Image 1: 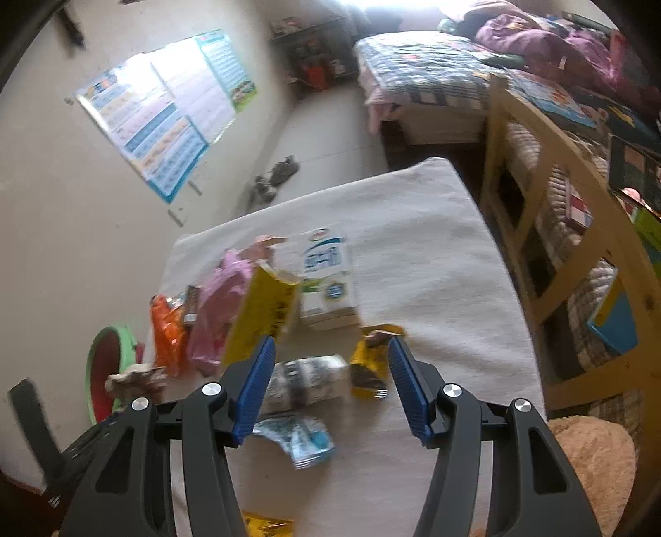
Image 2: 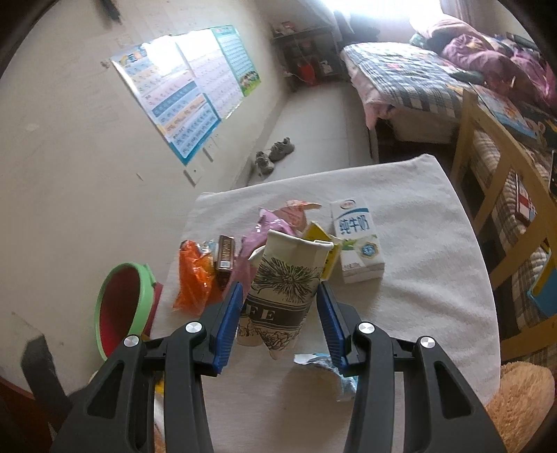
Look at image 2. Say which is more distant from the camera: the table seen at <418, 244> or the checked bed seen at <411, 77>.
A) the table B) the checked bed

B

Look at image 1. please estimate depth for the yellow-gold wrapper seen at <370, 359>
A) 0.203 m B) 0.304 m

A

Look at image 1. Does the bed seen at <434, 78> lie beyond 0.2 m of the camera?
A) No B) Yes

B

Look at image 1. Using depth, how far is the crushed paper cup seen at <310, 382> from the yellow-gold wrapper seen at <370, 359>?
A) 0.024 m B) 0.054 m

B

